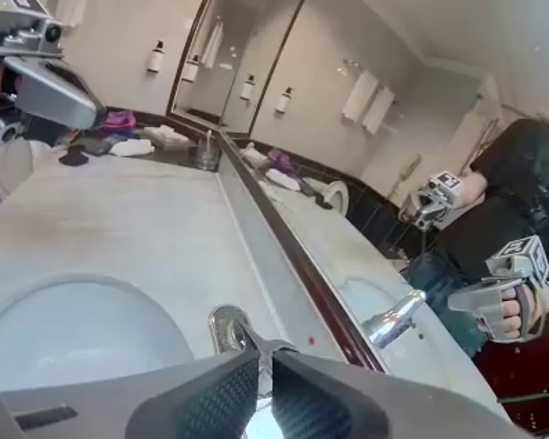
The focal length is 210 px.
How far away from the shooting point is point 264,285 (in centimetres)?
39.6

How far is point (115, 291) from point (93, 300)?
37mm

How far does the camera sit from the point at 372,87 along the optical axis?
131.6 centimetres

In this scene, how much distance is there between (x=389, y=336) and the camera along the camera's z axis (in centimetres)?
27.6

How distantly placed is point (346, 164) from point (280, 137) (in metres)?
0.652

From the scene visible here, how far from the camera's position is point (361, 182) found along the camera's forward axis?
1.825m

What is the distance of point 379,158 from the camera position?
5.553 feet

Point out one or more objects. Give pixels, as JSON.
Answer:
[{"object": "basin", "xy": [60, 322]}]

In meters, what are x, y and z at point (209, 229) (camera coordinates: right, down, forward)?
(-0.159, 0.024, 0.499)

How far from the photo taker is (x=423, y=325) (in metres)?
0.493

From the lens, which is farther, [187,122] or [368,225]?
[368,225]

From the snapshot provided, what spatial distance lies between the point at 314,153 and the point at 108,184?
1.400 meters

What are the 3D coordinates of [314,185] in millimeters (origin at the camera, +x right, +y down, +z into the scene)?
(299, -255, 1554)

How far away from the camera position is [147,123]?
102.3 centimetres

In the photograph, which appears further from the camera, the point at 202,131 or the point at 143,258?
the point at 202,131

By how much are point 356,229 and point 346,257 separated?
1.021ft

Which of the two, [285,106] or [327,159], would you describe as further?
[327,159]

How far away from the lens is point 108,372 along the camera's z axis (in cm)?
17.2
